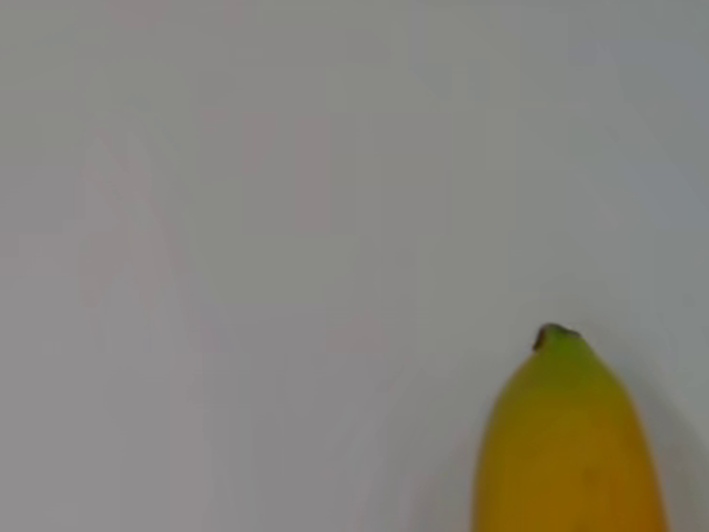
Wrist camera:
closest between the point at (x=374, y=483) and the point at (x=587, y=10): the point at (x=374, y=483)
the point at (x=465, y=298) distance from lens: 0.326 meters
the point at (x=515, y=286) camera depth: 0.325 meters
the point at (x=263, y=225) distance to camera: 0.348 meters
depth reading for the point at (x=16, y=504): 0.319 meters
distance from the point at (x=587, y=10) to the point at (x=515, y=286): 0.098 meters
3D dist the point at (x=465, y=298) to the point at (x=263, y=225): 0.066 meters
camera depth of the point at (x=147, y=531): 0.309 meters
